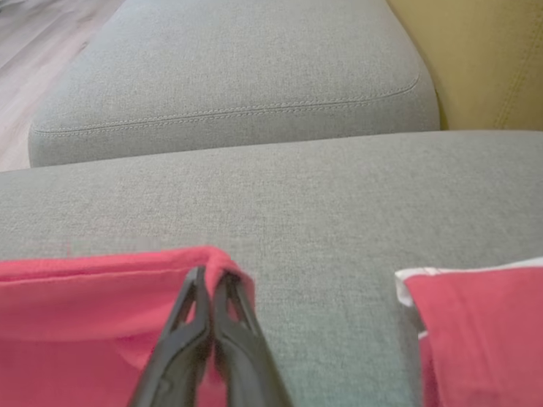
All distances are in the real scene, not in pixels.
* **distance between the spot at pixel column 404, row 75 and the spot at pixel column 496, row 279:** 14 in
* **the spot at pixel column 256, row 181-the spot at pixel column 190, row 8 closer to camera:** the spot at pixel column 256, row 181
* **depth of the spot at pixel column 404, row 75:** 18 in
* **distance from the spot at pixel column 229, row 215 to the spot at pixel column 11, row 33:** 104 in
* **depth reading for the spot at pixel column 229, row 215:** 9 in
